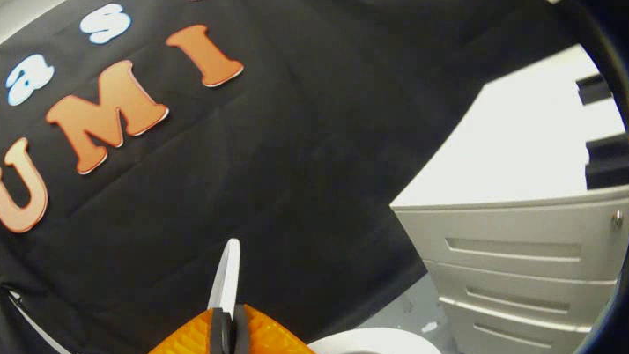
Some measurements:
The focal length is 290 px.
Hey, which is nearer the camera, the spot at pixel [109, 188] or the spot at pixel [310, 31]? The spot at pixel [109, 188]
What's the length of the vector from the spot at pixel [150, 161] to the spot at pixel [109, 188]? 0.177 m
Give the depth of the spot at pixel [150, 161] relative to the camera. 0.821 m
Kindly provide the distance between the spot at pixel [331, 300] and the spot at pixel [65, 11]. 1.843 m
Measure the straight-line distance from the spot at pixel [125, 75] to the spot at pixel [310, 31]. 0.758 m
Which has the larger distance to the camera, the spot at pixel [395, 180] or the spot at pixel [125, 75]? The spot at pixel [395, 180]
